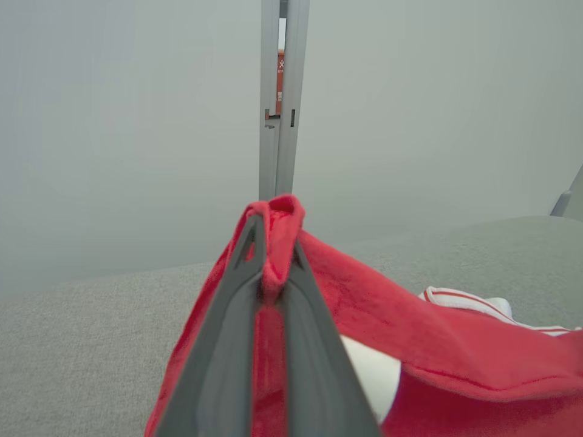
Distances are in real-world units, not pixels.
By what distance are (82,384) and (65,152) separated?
42.5cm

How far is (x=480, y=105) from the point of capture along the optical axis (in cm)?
72.3

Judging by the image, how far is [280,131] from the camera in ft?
1.95

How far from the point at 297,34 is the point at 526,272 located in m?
0.50

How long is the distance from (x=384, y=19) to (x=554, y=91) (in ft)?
1.77

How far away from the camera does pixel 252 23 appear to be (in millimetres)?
477

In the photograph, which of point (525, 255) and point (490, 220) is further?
point (490, 220)

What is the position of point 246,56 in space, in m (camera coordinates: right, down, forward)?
(-0.077, -0.284, 0.500)

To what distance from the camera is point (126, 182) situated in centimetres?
53.5

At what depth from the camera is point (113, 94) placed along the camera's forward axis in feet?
1.50

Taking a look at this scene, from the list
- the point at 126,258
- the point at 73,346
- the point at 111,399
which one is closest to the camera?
the point at 111,399

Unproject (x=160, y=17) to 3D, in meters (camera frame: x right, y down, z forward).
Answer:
(-0.204, -0.317, 0.426)

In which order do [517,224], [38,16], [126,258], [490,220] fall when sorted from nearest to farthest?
[38,16] → [517,224] → [126,258] → [490,220]

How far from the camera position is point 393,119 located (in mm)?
664

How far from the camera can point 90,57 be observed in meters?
0.42

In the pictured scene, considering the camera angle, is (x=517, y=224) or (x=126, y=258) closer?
(x=517, y=224)

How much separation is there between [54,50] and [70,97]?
0.232 ft

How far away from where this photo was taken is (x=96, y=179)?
51.4cm

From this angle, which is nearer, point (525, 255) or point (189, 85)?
point (525, 255)

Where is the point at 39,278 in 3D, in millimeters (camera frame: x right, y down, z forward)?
(-541, 132, 568)

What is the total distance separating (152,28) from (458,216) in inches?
35.01

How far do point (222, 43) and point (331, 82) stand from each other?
0.717ft

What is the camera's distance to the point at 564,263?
44.4 cm
